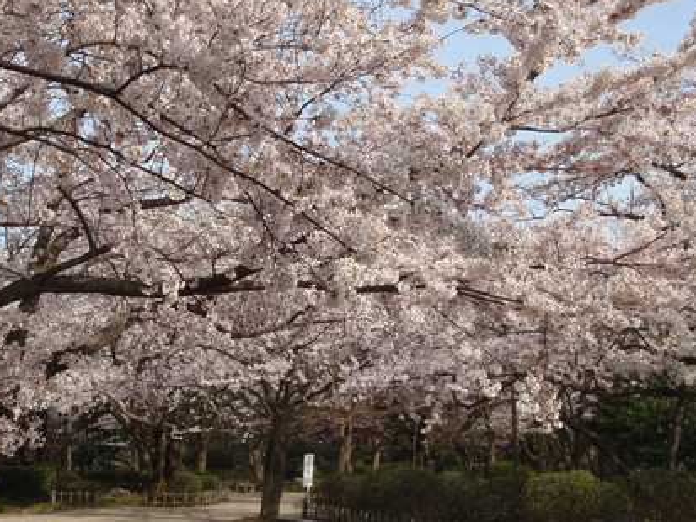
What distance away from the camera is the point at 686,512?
14.5 metres

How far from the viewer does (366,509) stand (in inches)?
894

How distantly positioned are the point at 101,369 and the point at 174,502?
17.3 m

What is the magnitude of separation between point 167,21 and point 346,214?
1.67 meters

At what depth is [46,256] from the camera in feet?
31.8

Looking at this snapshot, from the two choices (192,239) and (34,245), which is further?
(34,245)

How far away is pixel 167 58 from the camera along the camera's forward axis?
188 inches

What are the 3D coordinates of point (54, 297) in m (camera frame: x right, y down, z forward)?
(-3.63, 0.45, 12.04)

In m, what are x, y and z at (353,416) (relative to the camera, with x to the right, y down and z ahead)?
(0.13, 4.19, 26.34)

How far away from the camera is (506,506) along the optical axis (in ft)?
57.7

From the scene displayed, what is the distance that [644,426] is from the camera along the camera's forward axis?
81.3 feet

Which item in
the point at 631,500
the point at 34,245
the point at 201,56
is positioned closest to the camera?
the point at 201,56

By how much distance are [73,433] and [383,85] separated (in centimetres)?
2678

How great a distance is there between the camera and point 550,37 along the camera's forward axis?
19.1ft

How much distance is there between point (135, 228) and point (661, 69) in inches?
147

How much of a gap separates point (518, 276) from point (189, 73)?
334 centimetres

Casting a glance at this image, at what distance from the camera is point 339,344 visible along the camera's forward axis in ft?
59.0

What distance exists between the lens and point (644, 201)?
41.3 ft

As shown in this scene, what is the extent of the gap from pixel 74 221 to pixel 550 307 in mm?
4858

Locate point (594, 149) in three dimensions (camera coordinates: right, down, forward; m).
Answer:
(1.73, -0.79, 7.08)

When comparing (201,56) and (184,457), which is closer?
(201,56)

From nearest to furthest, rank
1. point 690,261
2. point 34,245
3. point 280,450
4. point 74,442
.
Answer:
1. point 690,261
2. point 34,245
3. point 280,450
4. point 74,442

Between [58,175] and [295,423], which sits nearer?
[58,175]
